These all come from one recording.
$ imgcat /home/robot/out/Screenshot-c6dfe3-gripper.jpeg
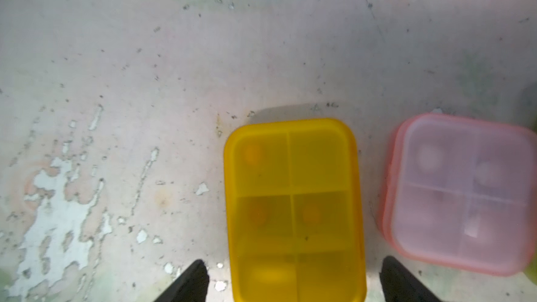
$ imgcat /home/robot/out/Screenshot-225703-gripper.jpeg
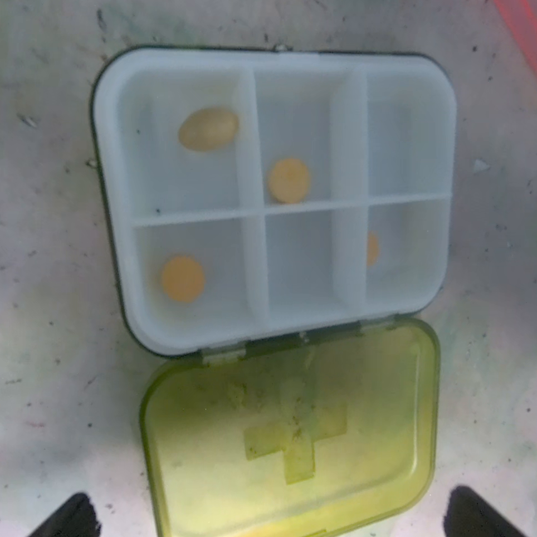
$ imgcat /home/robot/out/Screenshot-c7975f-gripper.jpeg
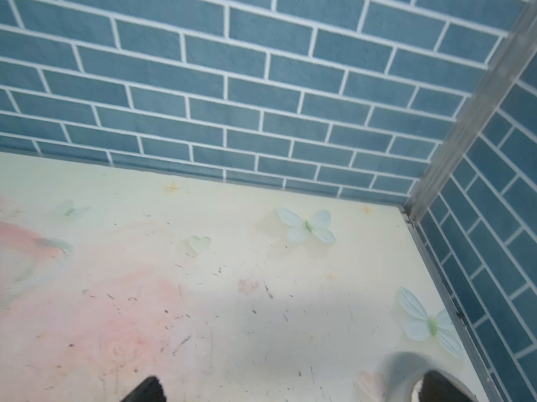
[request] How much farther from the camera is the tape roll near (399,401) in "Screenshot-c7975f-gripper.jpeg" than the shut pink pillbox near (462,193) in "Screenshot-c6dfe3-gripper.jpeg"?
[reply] 0.210 m
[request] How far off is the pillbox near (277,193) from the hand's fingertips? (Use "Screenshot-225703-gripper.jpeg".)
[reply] 0.075 m
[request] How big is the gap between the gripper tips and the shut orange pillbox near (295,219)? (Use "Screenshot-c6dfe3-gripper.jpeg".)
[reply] 0.020 m
